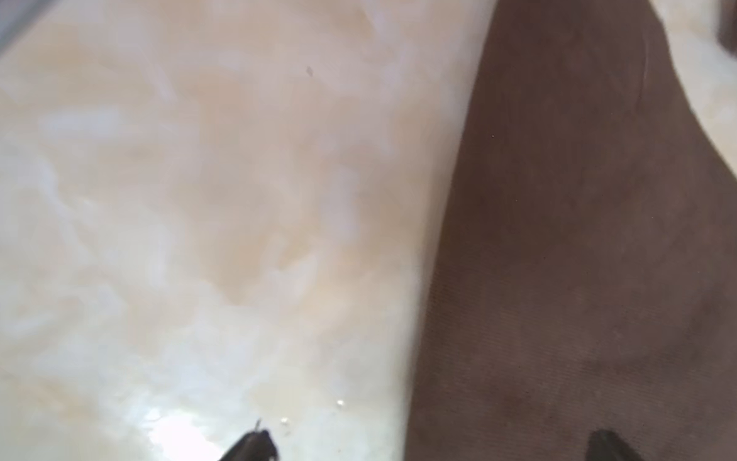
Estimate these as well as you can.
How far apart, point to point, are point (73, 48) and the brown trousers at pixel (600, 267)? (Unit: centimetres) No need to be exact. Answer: 20
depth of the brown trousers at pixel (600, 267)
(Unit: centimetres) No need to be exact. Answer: 16
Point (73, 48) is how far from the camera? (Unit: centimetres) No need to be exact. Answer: 16
